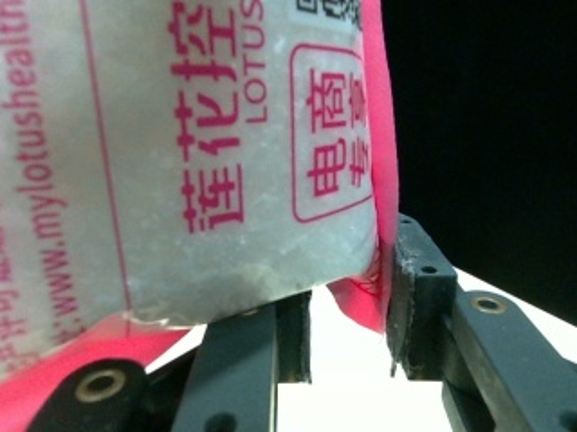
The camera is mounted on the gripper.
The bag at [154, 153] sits 62 mm from the camera.
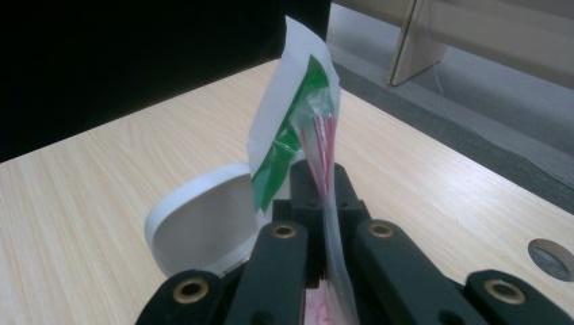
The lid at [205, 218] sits 159 mm from the camera.
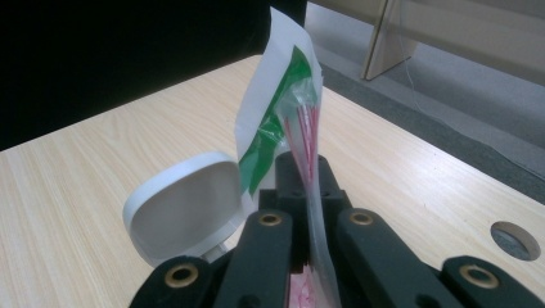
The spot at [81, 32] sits 605 mm from the camera.
